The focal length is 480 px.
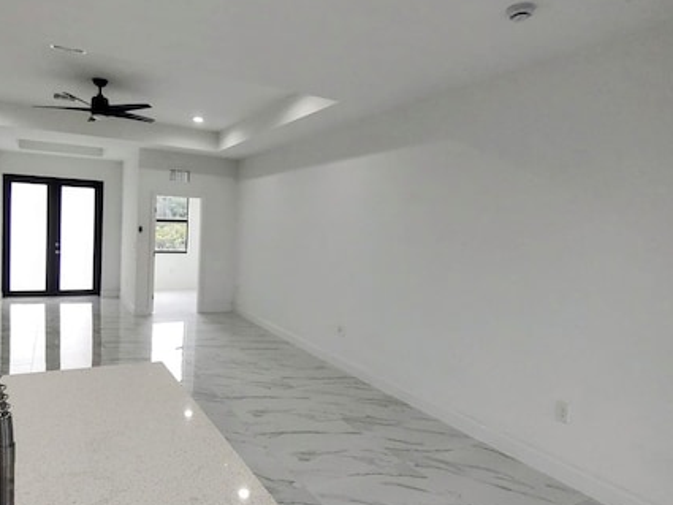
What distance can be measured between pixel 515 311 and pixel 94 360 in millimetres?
4029

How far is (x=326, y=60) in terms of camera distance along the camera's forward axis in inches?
129

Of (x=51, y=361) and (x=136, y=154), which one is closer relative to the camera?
(x=51, y=361)

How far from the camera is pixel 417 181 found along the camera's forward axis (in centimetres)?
426

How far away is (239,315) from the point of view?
24.5 ft

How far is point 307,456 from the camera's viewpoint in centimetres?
307

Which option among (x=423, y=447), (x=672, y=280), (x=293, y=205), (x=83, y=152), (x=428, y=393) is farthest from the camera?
(x=83, y=152)

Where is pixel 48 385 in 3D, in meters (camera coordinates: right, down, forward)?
(-1.07, 0.50, 1.63)

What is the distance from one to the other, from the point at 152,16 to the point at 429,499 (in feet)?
10.2

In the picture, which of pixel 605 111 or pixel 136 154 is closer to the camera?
pixel 605 111

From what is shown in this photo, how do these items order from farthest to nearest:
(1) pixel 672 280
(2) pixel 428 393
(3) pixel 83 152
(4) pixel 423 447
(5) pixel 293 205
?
(3) pixel 83 152 → (5) pixel 293 205 → (2) pixel 428 393 → (4) pixel 423 447 → (1) pixel 672 280

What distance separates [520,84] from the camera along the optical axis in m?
3.42

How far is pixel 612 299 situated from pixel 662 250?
37 cm

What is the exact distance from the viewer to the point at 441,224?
13.2 feet

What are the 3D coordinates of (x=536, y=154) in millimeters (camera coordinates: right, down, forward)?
(1272, -637, 3312)

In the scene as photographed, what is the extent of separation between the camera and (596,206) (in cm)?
300

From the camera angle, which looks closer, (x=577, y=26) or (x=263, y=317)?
(x=577, y=26)

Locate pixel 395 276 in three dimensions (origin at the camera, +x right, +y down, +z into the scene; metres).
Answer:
(0.51, 0.22, 4.48)

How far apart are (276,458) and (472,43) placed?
283 cm

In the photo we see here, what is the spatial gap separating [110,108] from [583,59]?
384 centimetres

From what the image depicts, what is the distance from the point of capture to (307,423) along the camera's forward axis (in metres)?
3.59

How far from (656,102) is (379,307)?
103 inches

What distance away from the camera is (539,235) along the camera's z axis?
10.8 ft
